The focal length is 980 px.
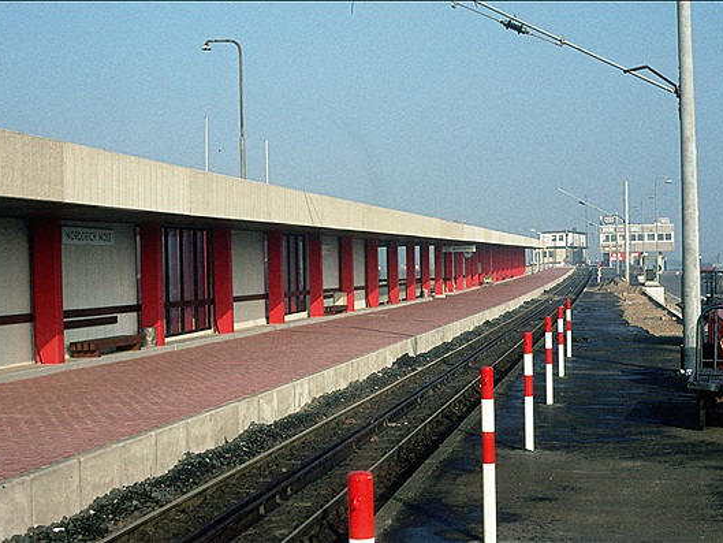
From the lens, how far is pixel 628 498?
8.31 metres

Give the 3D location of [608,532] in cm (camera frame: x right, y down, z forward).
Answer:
(181, 191, 717)

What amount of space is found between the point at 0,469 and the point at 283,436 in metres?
8.64

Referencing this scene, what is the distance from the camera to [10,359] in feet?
15.2

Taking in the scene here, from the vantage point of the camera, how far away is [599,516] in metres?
7.71

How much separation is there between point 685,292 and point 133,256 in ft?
34.9

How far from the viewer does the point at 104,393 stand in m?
12.4

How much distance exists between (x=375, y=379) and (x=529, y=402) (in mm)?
9241

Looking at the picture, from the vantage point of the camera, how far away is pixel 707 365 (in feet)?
46.3

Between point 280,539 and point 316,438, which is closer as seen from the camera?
point 280,539

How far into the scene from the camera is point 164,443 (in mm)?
10126

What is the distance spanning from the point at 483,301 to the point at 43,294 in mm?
37255

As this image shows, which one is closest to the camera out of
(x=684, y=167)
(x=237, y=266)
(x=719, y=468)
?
(x=719, y=468)

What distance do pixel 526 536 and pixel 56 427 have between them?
133 inches

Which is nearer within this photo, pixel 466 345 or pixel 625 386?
pixel 625 386

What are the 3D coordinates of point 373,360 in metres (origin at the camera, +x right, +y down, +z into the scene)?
(0.26, 1.88, 20.76)

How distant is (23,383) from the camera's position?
5.04 m

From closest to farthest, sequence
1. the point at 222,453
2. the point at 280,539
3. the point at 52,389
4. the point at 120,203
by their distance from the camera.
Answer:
1. the point at 52,389
2. the point at 280,539
3. the point at 222,453
4. the point at 120,203

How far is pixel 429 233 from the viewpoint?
139 feet

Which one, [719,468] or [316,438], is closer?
[719,468]

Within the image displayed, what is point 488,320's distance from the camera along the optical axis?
129ft

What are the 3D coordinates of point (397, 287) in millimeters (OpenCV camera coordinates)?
(1638, 756, 45296)

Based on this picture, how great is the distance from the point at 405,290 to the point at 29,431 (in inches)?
1799
